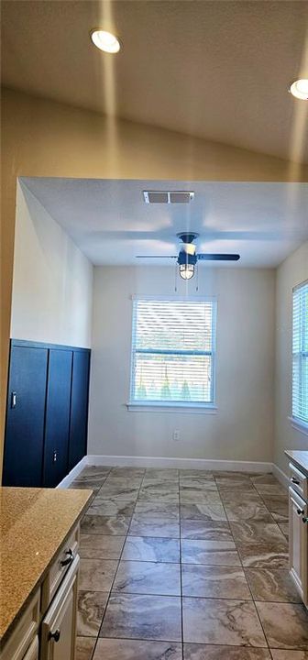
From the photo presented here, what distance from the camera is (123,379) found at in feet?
17.9

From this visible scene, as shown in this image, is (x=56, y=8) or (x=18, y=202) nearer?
(x=56, y=8)

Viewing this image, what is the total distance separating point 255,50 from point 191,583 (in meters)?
3.06

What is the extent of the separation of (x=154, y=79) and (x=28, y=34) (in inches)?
26.0

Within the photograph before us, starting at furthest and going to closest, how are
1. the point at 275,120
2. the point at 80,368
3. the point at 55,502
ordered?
the point at 80,368 → the point at 275,120 → the point at 55,502

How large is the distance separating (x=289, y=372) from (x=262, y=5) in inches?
144

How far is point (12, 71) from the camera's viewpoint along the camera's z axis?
2381 mm

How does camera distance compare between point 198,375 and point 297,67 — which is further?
point 198,375

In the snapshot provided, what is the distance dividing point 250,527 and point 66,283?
112 inches

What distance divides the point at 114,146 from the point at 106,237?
58.9 inches

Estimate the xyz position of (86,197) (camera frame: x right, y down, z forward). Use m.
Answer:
(-0.50, -0.98, 3.00)

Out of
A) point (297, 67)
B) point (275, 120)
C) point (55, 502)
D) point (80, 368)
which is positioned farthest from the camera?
point (80, 368)

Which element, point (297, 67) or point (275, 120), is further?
point (275, 120)

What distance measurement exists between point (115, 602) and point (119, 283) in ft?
12.7

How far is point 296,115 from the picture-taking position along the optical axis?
2.29 meters

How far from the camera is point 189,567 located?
2838 millimetres

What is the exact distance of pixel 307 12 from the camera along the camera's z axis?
1675mm

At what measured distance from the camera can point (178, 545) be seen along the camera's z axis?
3.17m

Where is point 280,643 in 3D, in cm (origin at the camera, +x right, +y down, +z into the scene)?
(66, 163, 210)

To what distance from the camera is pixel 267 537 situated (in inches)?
131

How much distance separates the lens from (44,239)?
10.9ft

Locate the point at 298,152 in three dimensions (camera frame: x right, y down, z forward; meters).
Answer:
(0.93, -1.14, 2.60)

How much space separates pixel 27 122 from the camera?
2672 millimetres
